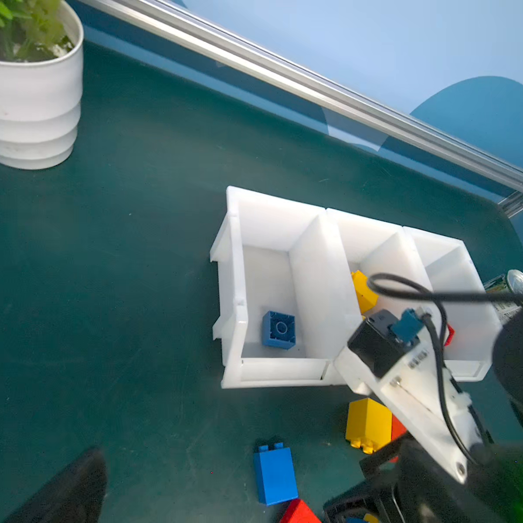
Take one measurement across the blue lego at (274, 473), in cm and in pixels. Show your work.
Physical span ≈ 3.4 cm
Edge pixels: (256, 477), (293, 470)
Apparent span = √((293 − 256)² + (477 − 470)²) = 38 px
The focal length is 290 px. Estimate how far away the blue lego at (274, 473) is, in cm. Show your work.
Depth = focal length × physical span ÷ apparent span = 290 × 3.4 ÷ 38 = 25.9 cm
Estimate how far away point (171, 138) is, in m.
0.397
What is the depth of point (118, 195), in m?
0.330
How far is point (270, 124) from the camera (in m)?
0.497
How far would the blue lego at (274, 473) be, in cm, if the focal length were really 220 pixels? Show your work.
Depth = focal length × physical span ÷ apparent span = 220 × 3.4 ÷ 38 = 19.7 cm
